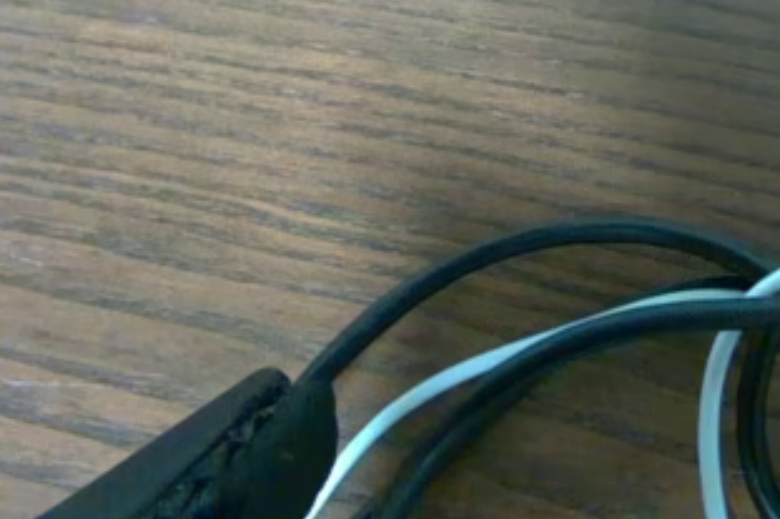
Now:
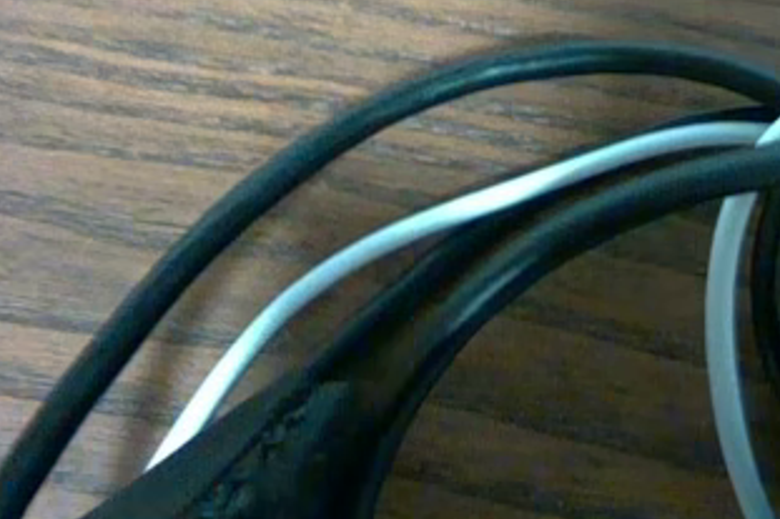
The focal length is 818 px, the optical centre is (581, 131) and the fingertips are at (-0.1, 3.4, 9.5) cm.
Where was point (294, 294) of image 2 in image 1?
[411, 401]
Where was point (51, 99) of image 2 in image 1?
[246, 244]
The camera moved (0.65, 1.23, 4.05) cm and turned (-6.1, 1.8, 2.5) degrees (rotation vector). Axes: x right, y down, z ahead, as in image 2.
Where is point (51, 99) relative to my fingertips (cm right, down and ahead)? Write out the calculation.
In image 1: (246, 244)
Lens distortion: small
Corrected for the turn = (246, 244) rotated by (6.1, -1.8, -2.5) degrees = (223, 172)
Parallax in x = 223 − 51 = 172 px
Pixels from centre = 223 − 581 = -358 px
Depth = (focal length × move right − pixels from centre × move ahead) / parallax = (818 × 0.65 − (-358) × 4.05) / 172 = (531.7 − (-1449.9)) / 172 = 1981.6 / 172 = 11.5 cm
Right of the camera = (x − centre x) × depth / focal length = (51 − 581) × 11.5 / 818 = -7.5 cm
Down from the camera = (y − centre y) × depth / focal length = (99 − 131) × 11.5 / 818 = -0.4 cm
Offset = (right, down, depth) − fingertips = (-7.5, -0.4, 11.5) − (-0.1, 3.4, 9.5) = (-7.4, -3.8, 2.0) cm
If I closed now, would that point be between the fingertips? no
